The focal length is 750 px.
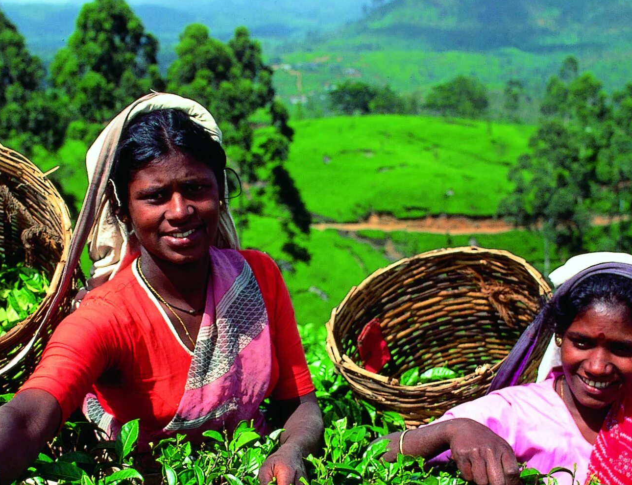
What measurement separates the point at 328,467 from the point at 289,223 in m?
34.9

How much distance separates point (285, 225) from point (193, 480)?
35247mm

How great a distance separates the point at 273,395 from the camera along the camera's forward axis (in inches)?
102

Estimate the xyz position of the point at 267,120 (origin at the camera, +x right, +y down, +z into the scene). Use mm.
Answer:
(-4366, -10627, 67098)

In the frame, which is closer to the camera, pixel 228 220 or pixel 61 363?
pixel 61 363

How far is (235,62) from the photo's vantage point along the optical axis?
2919 cm

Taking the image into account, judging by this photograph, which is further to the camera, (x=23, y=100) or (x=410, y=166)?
(x=410, y=166)

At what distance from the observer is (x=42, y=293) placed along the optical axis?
288cm

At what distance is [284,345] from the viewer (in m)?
2.58

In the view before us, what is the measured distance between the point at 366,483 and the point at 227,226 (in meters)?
1.16

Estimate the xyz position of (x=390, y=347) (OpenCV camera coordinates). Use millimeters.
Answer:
(359, 512, 3668)

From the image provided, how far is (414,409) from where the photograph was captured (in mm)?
2714

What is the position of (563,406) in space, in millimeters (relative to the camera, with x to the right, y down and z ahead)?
(808, 541, 2531)

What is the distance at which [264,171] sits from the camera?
34.8 metres

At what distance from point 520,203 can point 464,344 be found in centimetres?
3767

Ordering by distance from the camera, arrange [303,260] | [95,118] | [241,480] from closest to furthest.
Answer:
[241,480] → [95,118] → [303,260]

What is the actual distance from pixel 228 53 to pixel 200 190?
2733cm

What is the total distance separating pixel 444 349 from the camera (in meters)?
3.91

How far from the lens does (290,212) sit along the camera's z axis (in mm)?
36189

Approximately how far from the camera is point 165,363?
2.30 meters

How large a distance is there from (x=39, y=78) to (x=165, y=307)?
3049cm

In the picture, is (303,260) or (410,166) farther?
(410,166)

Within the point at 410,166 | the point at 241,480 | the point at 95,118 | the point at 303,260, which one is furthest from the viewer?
the point at 410,166
